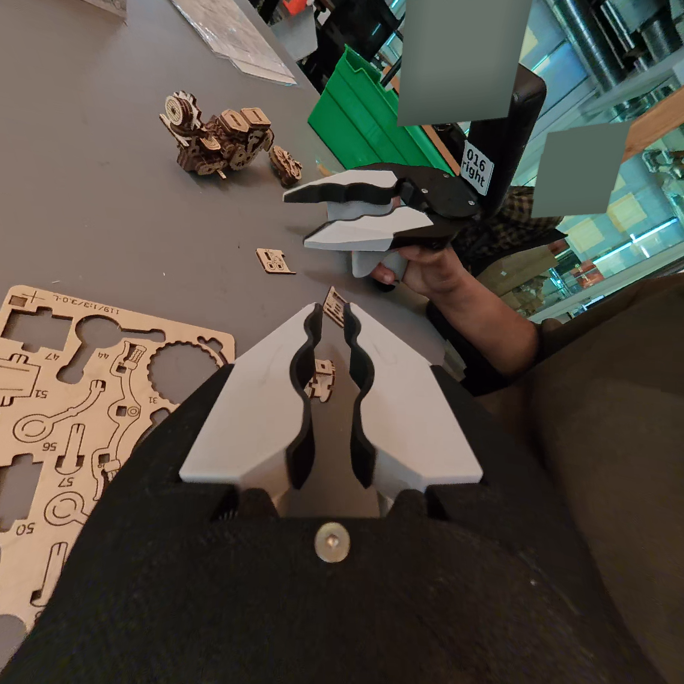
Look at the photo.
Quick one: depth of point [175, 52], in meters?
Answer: ~0.283 metres
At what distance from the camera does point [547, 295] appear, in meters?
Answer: ~4.221 metres
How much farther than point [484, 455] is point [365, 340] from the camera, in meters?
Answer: ~0.037 metres
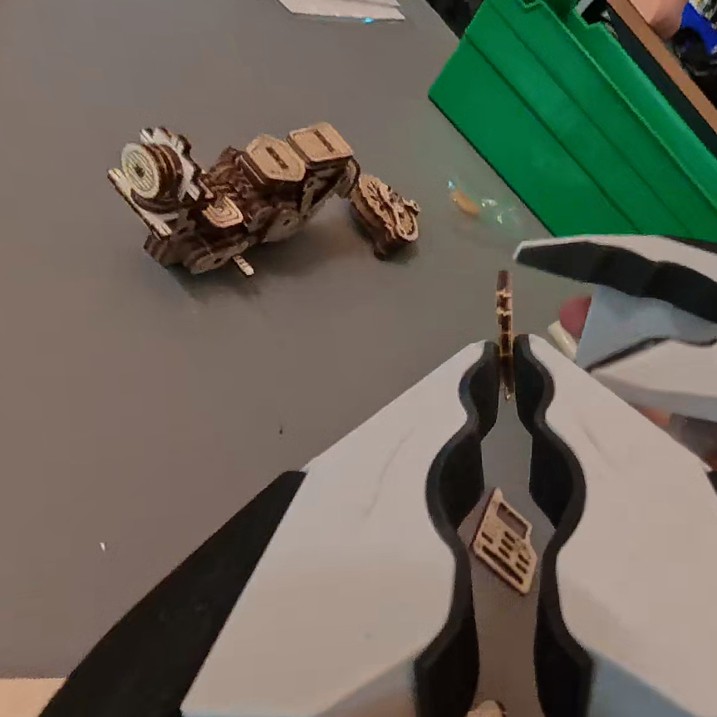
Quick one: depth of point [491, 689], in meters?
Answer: ~0.201 metres
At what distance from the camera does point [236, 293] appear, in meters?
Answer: ~0.255 metres
